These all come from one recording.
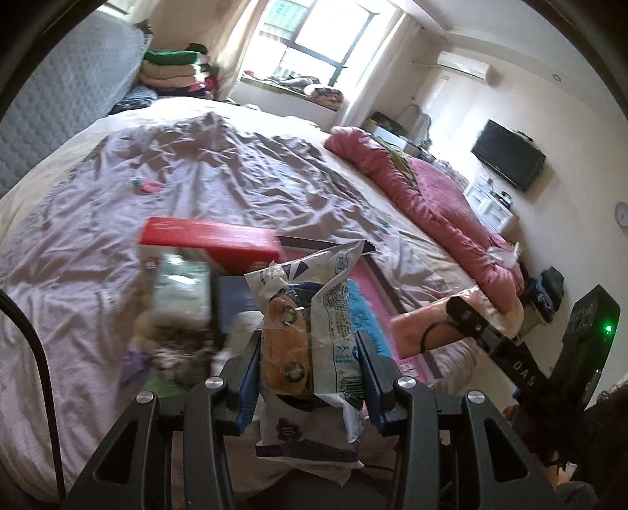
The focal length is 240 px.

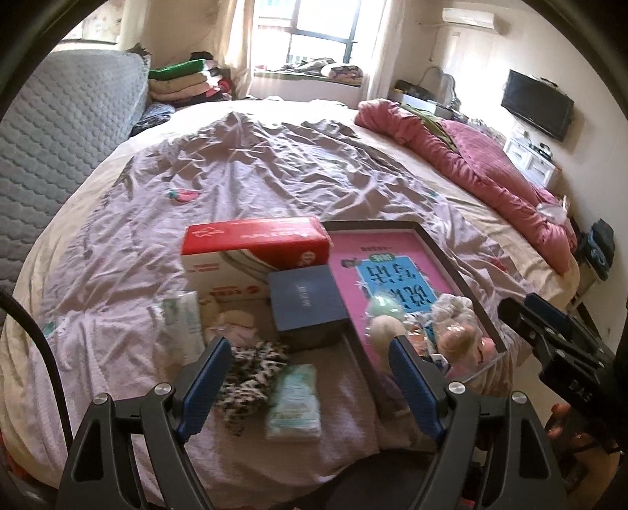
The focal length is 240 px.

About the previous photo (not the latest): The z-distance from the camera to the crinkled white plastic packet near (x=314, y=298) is 10 centimetres.
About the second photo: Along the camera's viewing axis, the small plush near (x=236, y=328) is 25 centimetres out.
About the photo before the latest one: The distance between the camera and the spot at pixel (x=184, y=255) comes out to 23 centimetres.
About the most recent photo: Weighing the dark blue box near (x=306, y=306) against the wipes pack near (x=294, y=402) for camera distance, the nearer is the wipes pack.
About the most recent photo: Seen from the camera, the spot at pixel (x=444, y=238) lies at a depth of 44 centimetres.
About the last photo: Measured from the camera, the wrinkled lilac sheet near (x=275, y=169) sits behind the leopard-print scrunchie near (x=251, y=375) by 35 centimetres.
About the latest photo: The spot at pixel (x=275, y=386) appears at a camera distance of 20 centimetres.
